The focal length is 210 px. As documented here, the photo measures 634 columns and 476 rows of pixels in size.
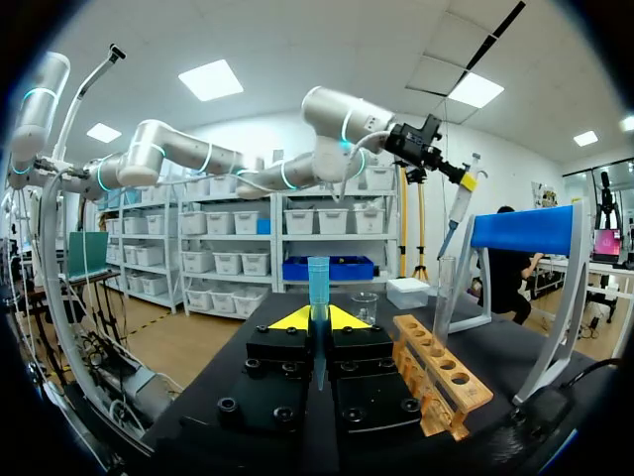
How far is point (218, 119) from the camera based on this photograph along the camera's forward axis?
96.32 inches

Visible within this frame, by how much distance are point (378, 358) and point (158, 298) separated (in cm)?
305.9

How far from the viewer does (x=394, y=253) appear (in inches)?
90.89

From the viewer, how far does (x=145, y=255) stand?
80.51 inches

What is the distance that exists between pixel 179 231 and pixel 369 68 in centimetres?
268.1

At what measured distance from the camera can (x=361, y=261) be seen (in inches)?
86.14

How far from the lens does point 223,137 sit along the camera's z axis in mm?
2521

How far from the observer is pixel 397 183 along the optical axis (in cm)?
189.1

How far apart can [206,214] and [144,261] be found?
1291 millimetres

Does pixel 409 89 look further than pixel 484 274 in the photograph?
Yes

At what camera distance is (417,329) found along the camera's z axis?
0.271m

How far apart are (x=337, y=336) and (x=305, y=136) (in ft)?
8.921

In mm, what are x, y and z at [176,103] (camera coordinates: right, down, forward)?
(-1858, -1651, 1825)

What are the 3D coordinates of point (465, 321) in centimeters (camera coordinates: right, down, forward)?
(34.7, 21.7, 38.2)

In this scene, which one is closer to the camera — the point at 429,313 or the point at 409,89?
the point at 429,313

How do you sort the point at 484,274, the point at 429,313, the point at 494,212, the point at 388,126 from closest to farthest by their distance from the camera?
the point at 388,126 < the point at 484,274 < the point at 429,313 < the point at 494,212

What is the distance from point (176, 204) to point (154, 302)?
1465mm

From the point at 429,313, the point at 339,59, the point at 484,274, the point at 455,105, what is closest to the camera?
the point at 484,274

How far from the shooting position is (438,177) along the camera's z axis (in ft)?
7.850

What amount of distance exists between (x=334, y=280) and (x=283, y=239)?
1.988 ft

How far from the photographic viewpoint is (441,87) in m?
1.693

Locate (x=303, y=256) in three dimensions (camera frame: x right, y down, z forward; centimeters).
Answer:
(-20.9, 28.8, 247.1)
